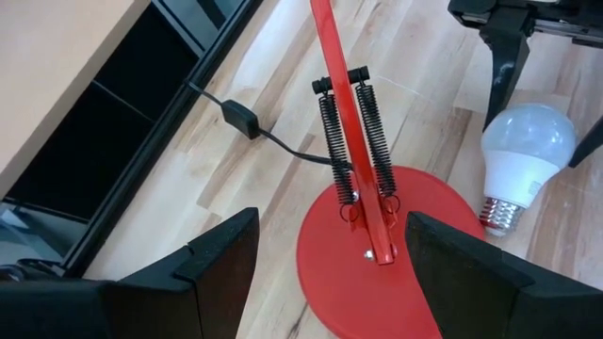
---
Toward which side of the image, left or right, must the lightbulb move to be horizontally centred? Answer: Left
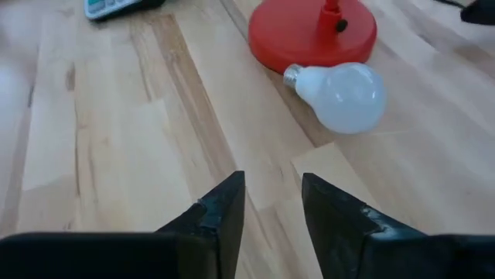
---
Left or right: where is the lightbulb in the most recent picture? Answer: Right
